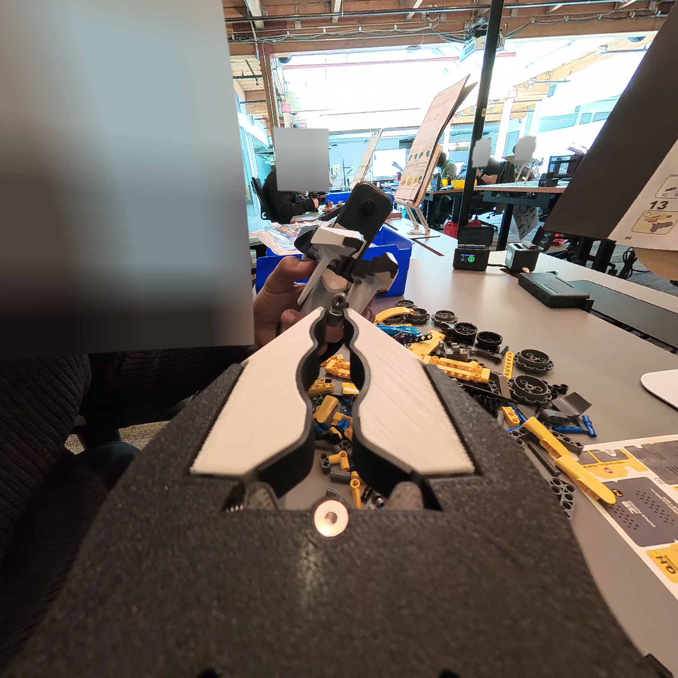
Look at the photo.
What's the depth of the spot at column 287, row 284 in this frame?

25.8cm.

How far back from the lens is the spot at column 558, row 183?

207.9cm.

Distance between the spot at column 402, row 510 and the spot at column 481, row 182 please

458.0cm.

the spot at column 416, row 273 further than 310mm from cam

Yep.

